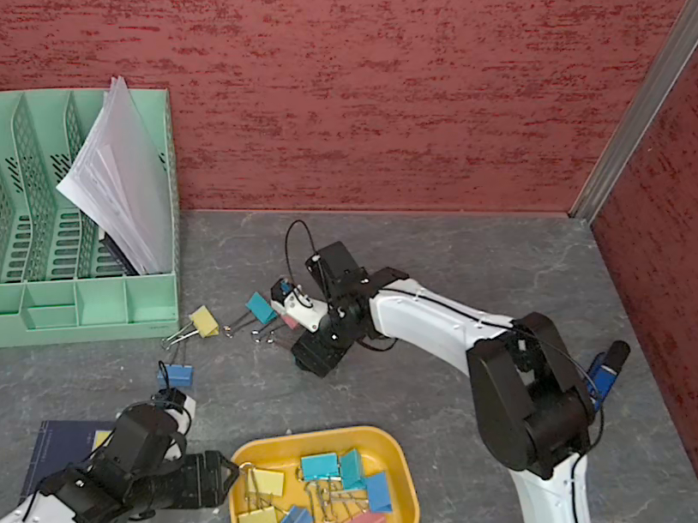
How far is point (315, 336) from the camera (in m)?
0.924
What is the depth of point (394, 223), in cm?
122.4
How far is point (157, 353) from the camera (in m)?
1.031
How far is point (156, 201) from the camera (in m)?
1.107
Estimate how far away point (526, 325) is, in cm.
60.2
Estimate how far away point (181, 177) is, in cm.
119.4
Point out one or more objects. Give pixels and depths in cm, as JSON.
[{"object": "olive yellow binder clip", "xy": [263, 483], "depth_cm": 86.7}, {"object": "teal white binder clip", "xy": [315, 468], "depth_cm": 89.1}, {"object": "teal binder clip", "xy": [352, 462], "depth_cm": 88.6}, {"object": "yellow binder clip", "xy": [254, 520], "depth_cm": 83.5}, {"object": "yellow plastic storage box", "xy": [322, 495], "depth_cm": 87.8}, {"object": "white papers in organizer", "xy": [119, 175], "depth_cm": 95.8}]
